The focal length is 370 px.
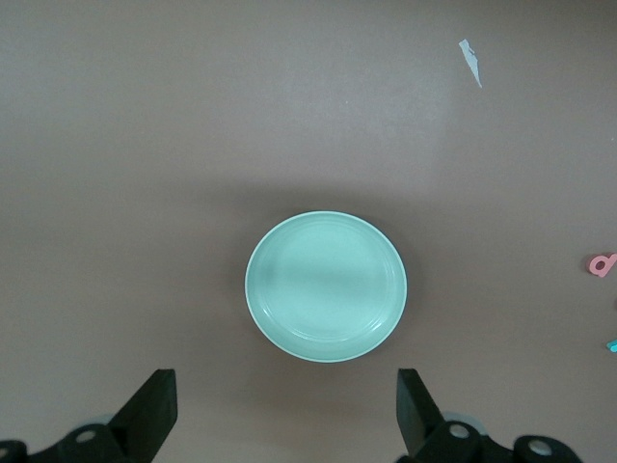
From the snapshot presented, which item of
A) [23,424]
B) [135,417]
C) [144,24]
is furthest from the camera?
[23,424]

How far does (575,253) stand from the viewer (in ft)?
1.477

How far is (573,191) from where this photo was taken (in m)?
0.434

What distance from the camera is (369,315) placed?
0.481 m

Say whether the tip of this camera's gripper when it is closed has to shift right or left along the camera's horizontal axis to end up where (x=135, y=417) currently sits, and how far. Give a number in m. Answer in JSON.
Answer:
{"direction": "left", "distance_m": 0.044}

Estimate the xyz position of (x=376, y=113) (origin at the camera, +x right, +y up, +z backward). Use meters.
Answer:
(0.075, 0.140, -0.428)

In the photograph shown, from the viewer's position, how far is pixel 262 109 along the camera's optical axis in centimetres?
43.6

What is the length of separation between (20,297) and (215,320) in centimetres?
27.8

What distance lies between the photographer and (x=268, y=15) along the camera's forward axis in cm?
41.1

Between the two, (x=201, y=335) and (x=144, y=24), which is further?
(x=201, y=335)

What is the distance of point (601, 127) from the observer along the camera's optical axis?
1.363 ft

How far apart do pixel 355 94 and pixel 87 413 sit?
591mm

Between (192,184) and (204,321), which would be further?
(204,321)

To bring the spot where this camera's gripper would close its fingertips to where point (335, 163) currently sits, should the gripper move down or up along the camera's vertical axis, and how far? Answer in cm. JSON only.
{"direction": "up", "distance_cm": 14.8}

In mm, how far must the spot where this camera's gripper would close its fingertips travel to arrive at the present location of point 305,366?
367

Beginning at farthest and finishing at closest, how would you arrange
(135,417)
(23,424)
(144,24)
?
(23,424) > (144,24) > (135,417)

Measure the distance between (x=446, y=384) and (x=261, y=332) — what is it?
0.261 metres

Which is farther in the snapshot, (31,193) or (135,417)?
(31,193)

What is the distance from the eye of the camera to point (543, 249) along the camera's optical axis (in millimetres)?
452

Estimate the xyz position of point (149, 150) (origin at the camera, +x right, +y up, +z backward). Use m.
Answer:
(-0.198, 0.104, -0.456)

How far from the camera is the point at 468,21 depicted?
1.310 ft

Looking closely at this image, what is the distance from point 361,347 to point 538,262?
0.243 meters

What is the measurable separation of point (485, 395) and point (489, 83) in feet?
1.312

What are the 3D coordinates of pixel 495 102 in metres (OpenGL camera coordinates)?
(0.206, 0.149, -0.417)

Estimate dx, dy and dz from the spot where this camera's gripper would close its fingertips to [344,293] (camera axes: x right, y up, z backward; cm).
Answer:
(5.3, -1.2, -31.4)

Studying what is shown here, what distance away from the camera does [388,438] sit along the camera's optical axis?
0.530 meters

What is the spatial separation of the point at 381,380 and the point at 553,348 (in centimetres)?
22.7
